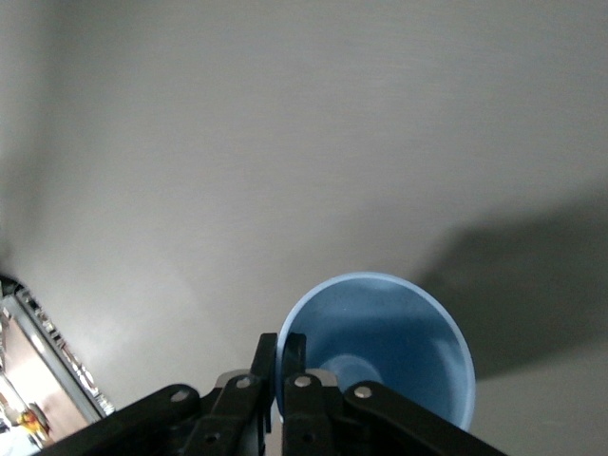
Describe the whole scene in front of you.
My black gripper fingers are at the rim of a round blue cup, with one finger inside it. Behind it is a mostly bare, smooth grey surface with a dark shadow on the right. At the lower left there is part of an object with a metallic edge, with some small colourful items beside it.
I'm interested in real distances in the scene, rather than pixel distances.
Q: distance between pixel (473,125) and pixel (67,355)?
103.3 centimeters
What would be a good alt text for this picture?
A black robot gripper holds the rim of a blue cup against a plain grey surface.
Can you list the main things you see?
Blue cup, black gripper, grey surface, shadow, metal-edged object
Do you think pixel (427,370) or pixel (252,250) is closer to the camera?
pixel (427,370)
